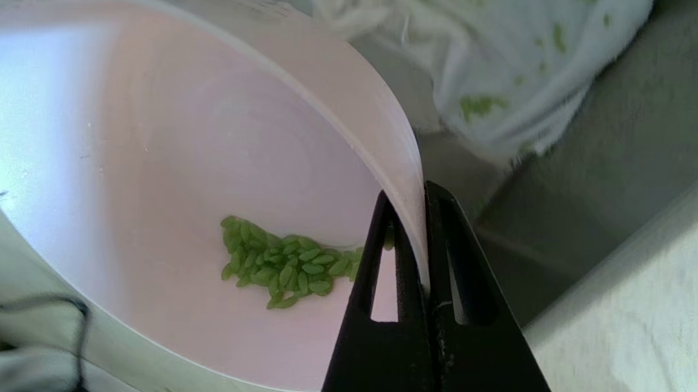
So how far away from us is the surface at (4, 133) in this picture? 131mm
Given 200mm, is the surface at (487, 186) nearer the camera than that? no
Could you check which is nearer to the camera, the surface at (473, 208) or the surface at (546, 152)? the surface at (546, 152)
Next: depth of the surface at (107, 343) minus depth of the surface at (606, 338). 189mm
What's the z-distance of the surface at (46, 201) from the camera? 144mm
